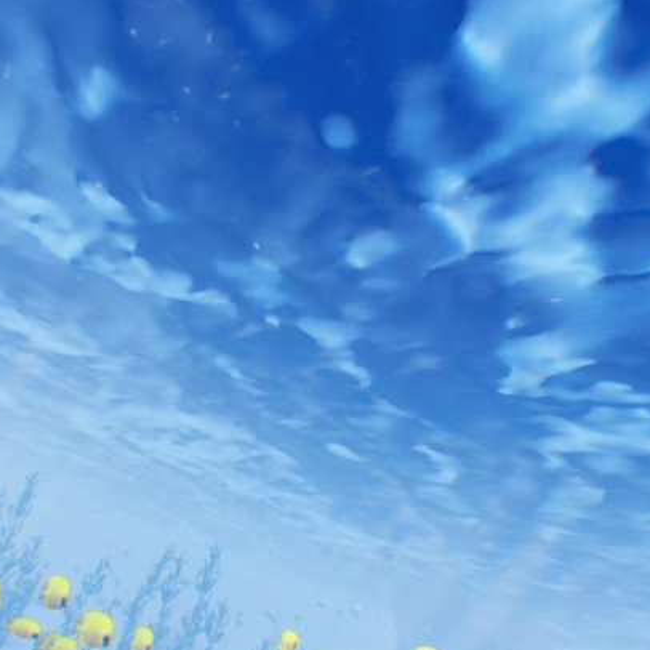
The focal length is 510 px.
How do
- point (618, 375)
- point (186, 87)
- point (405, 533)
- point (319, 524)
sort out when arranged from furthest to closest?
point (319, 524)
point (405, 533)
point (618, 375)
point (186, 87)

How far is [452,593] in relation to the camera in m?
34.0

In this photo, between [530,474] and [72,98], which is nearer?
[72,98]

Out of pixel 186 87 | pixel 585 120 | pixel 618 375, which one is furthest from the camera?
pixel 618 375

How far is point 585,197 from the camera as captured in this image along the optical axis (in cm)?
923

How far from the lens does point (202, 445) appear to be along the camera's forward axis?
1015 inches

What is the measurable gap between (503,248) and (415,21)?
4.59 metres

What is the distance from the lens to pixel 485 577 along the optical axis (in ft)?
99.3

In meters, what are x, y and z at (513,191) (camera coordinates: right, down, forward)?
(3.25, -2.31, 9.47)

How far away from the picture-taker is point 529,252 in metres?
10.4

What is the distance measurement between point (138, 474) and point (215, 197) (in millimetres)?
29523

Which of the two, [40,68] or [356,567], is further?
[356,567]

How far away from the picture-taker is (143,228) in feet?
42.5

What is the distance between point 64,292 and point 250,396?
24.7 ft

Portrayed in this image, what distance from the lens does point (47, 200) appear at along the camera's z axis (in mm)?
13106

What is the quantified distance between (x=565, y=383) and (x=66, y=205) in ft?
44.7

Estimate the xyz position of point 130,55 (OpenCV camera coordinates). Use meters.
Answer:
(-3.52, -4.80, 9.19)

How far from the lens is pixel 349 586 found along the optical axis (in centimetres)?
4659

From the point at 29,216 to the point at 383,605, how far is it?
49276 mm

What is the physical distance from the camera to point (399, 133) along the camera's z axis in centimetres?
912

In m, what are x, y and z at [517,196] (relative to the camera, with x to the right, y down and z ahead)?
(3.35, -2.24, 9.53)

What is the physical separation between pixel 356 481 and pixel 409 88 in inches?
731

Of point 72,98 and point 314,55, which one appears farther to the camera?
point 72,98
